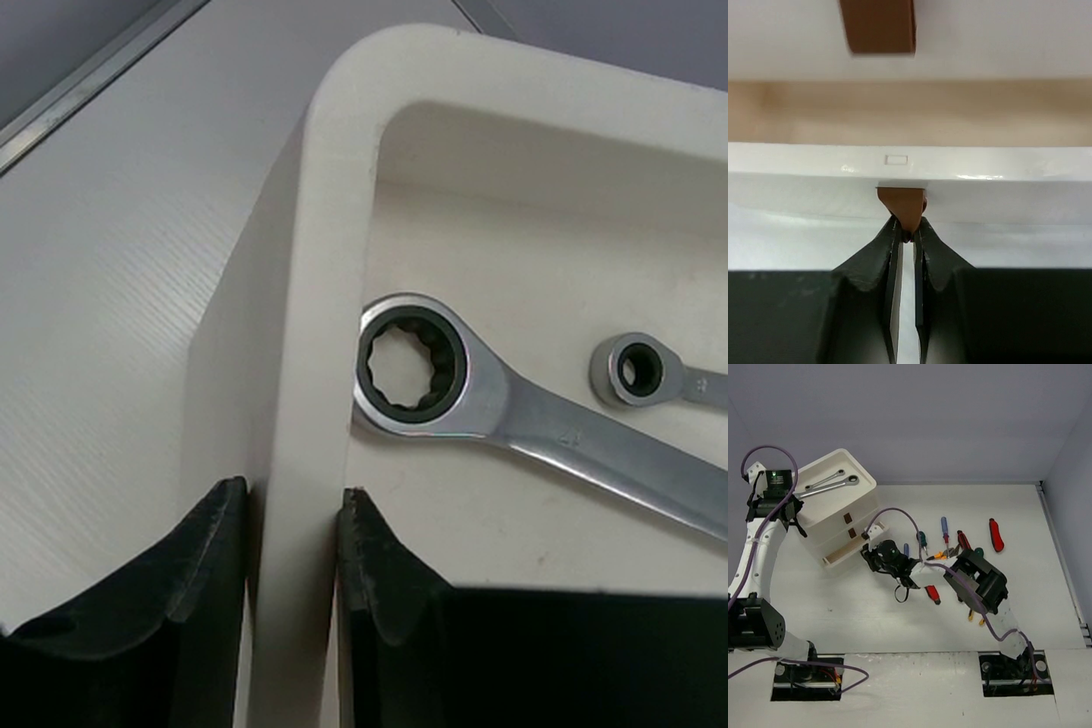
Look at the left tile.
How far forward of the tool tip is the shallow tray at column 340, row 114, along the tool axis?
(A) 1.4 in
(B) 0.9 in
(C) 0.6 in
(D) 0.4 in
A
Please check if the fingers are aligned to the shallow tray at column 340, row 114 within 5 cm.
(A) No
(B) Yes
A
